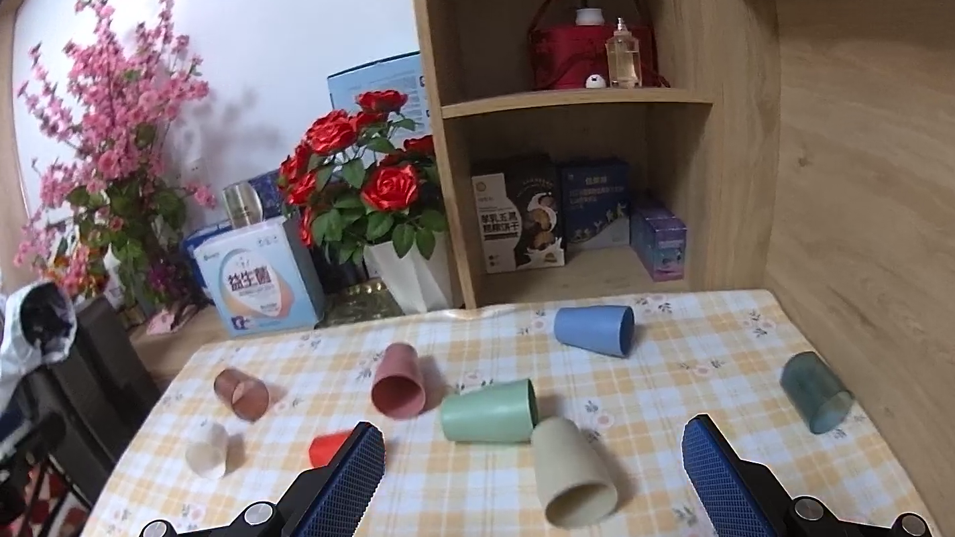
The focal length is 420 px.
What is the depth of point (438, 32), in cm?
52.7
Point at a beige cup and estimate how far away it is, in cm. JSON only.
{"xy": [583, 483], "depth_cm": 33.6}
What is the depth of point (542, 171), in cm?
79.6
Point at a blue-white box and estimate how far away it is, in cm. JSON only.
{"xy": [259, 271], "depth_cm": 73.3}
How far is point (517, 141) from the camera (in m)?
0.887
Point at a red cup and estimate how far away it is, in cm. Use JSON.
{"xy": [396, 395], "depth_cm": 54.1}
